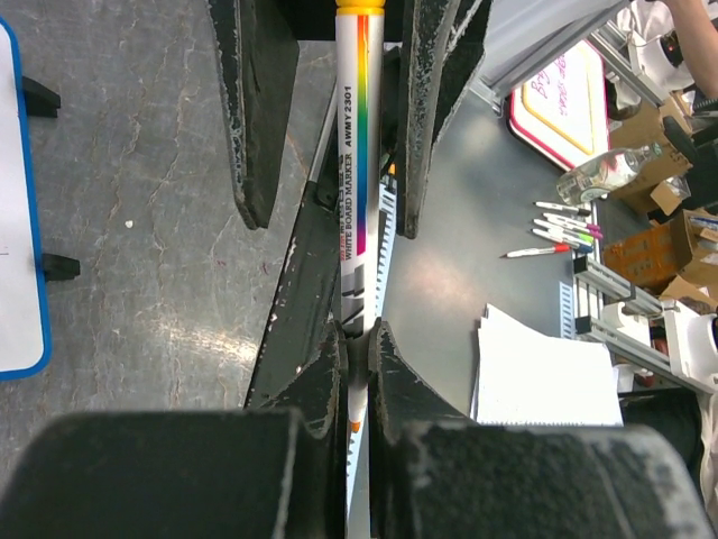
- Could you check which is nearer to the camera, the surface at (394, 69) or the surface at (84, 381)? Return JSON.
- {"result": "surface at (84, 381)"}
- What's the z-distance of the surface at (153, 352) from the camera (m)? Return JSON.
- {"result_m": 0.381}
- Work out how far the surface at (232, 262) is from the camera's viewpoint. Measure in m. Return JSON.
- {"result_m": 0.444}
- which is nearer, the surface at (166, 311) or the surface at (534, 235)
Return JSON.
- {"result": "surface at (166, 311)"}
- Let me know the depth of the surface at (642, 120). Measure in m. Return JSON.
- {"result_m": 2.462}
